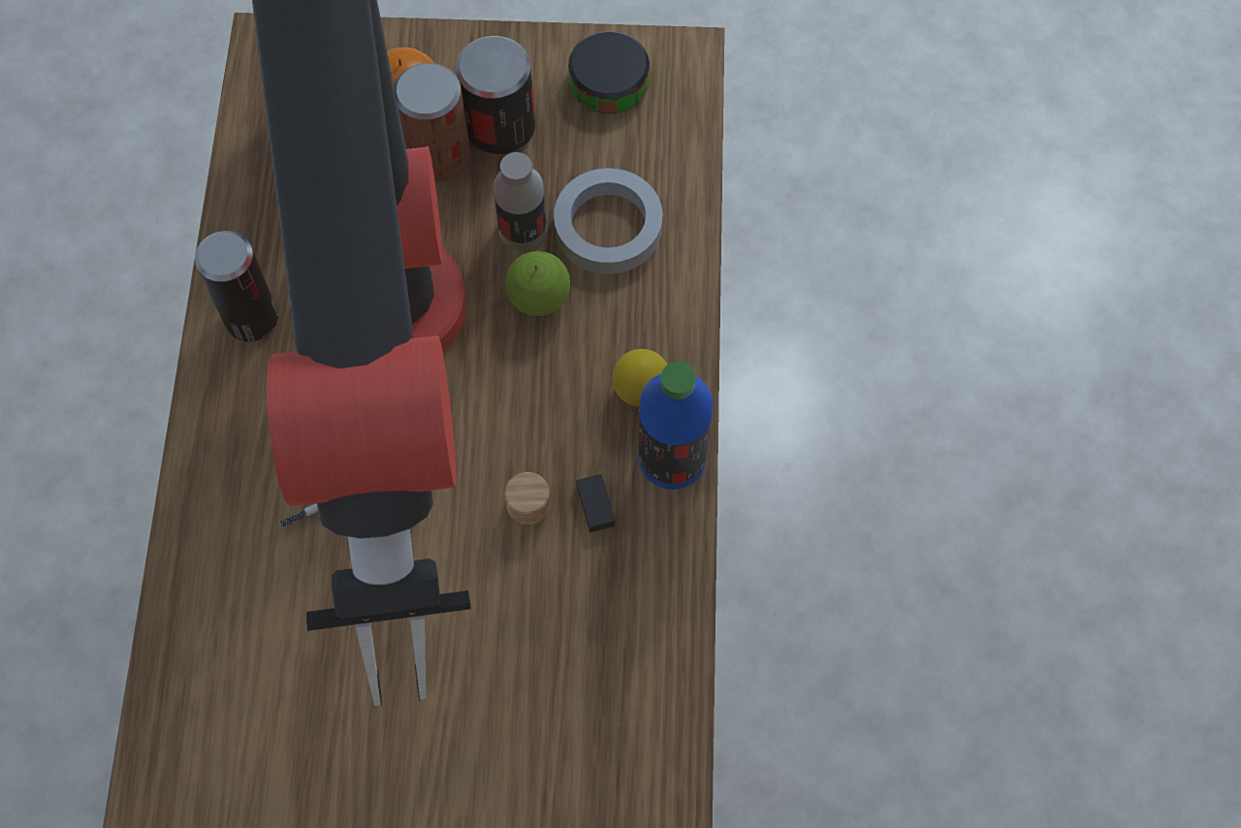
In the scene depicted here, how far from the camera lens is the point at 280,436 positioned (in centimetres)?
108.7

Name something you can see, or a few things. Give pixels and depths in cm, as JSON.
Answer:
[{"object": "bottle", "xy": [520, 203], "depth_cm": 159.7}, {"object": "bolt", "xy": [300, 515], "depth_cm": 155.2}]

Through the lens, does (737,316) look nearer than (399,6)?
Yes

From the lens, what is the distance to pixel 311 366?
1.107 m

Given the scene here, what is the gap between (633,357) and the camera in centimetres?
156.9

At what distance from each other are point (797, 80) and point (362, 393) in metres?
1.674

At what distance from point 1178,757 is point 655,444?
1.084m

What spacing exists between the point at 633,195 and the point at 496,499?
350 millimetres

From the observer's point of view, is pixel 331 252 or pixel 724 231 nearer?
pixel 331 252

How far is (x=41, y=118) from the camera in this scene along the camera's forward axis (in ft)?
8.506

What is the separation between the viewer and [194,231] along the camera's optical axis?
251.1cm

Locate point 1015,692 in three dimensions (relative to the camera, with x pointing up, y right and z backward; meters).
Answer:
(-0.374, 0.530, -2.224)

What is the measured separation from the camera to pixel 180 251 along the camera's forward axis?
2.497 meters

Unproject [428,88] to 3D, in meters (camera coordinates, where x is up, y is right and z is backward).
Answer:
(0.316, -0.187, -1.609)

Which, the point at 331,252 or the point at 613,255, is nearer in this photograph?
the point at 331,252

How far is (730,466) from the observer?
7.729 ft

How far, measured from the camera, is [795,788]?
2.172m

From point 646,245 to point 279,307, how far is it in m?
0.370
